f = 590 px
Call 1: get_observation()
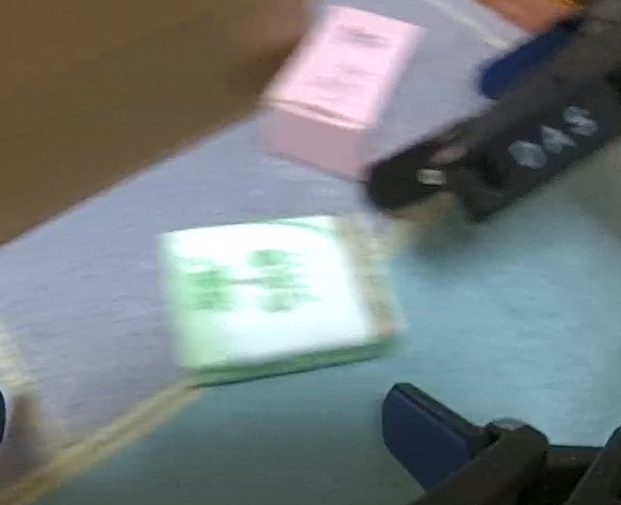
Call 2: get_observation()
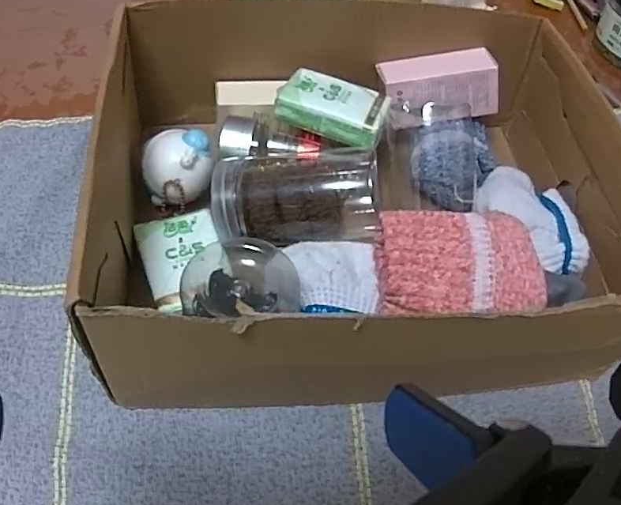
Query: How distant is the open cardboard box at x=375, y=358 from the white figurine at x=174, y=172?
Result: 17 cm
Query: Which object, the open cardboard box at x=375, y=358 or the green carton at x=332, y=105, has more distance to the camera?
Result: the green carton
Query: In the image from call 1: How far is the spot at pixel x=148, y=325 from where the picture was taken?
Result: 18 cm
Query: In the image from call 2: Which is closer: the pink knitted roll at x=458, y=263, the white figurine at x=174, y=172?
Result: the pink knitted roll
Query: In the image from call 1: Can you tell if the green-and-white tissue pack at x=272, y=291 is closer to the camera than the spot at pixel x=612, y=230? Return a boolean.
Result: true
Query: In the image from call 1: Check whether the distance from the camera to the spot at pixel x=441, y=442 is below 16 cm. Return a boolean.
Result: true
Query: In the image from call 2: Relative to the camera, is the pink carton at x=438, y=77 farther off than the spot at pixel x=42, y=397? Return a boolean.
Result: true
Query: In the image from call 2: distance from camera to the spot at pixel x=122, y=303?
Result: 30 cm
